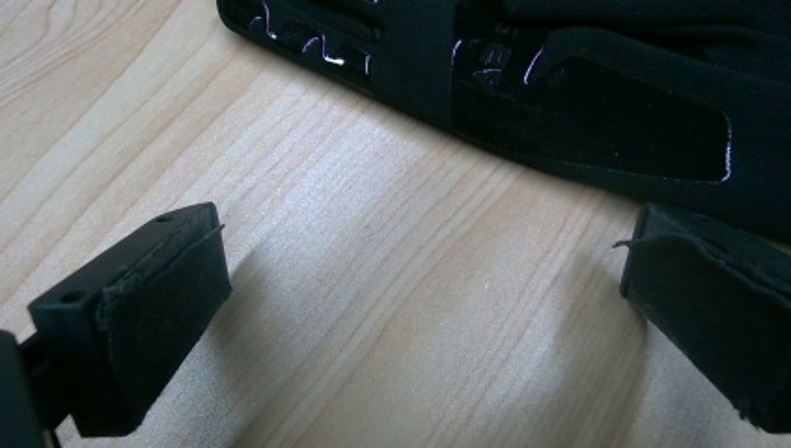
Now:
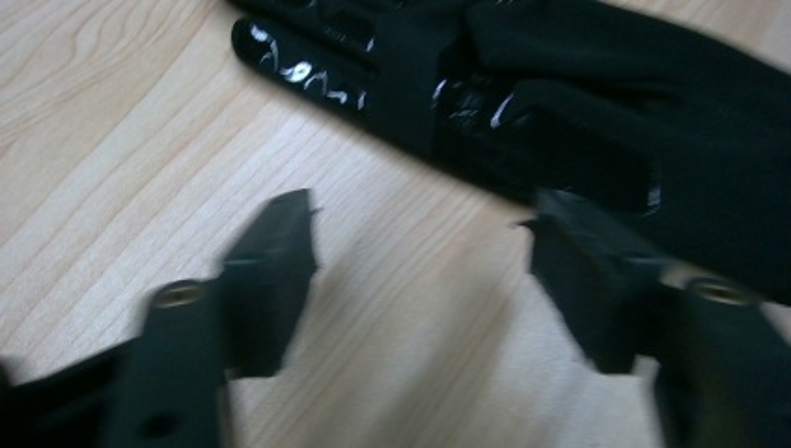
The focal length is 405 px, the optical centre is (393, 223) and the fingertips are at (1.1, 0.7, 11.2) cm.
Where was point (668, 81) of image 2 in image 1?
[733, 24]
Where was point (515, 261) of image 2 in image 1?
[554, 245]
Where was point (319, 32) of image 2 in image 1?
out of view
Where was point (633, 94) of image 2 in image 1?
[693, 39]
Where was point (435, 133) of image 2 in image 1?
[454, 97]
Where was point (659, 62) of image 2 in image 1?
[720, 3]
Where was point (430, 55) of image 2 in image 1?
[444, 6]
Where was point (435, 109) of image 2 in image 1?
[452, 68]
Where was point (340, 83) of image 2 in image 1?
[341, 44]
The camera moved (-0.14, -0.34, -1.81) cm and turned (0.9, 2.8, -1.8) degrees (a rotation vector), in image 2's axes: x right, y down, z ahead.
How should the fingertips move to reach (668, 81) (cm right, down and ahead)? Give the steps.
Same point in image 1: (733, 24)
Lens distortion: small
With the camera's turn undone = (733, 24) rotated by (-0.9, -2.8, 1.8) degrees = (704, 49)
Shift in x = 704 - 668 = 36 px
Pixels from centre = 704 - 393 = 311 px
Depth = (focal length · move right - pixels from centre · move ahead) / shift = (405 · (-0.14) - 311 · (-1.81)) / 36 = (-56.7 - (-562.91)) / 36 = 506.21 / 36 = 14.1 cm
Right of the camera = (x - centre x) · depth / focal length = (668 - 393) · 14.1 / 405 = 9.6 cm
Down from the camera = (y - centre y) · depth / focal length = (81 - 223) · 14.1 / 405 = -4.9 cm
Offset = (right, down, depth) - fingertips = (9.6, -4.9, 14.1) - (1.1, 0.7, 11.2) = (8.5, -5.6, 2.9) cm
Between the fingers? no
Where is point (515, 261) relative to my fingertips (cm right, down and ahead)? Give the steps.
Same point in image 1: (554, 245)
Lens distortion: small
With the camera's turn undone = (554, 245) rotated by (-0.9, -2.8, 1.8) degrees = (531, 256)
Shift in x = 531 - 515 = 16 px
Pixels from centre = 531 - 393 = 138 px
Depth = (focal length · move right - pixels from centre · move ahead) / shift = (405 · (-0.14) - 138 · (-1.81)) / 16 = (-56.7 - (-249.78)) / 16 = 193.08 / 16 = 12.1 cm
Right of the camera = (x - centre x) · depth / focal length = (515 - 393) · 12.1 / 405 = 3.6 cm
Down from the camera = (y - centre y) · depth / focal length = (261 - 223) · 12.1 / 405 = 1.1 cm
Offset = (right, down, depth) - fingertips = (3.6, 1.1, 12.1) - (1.1, 0.7, 11.2) = (2.5, 0.4, 0.9) cm
Between the fingers? maybe
